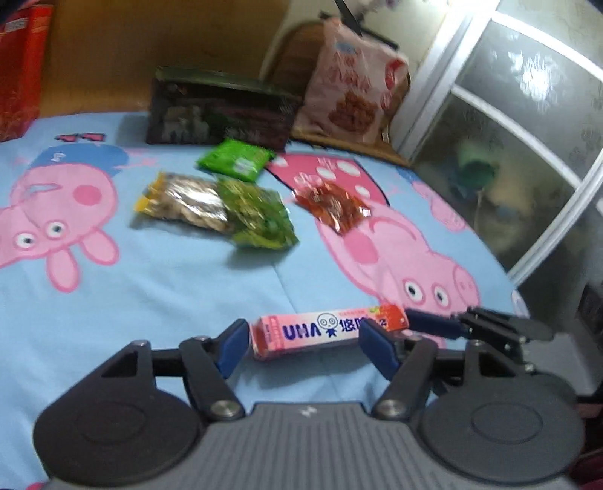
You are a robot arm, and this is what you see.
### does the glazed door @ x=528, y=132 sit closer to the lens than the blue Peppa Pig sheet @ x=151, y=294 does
No

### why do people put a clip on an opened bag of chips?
it keeps air and moisture out so the chips stay crisp.

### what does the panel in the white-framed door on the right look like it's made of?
glass, by the look of it

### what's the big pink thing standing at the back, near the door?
a bag of snacks

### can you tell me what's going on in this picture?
a black gripper is reaching toward a small packet on a table, with more snacks and boxes further back.

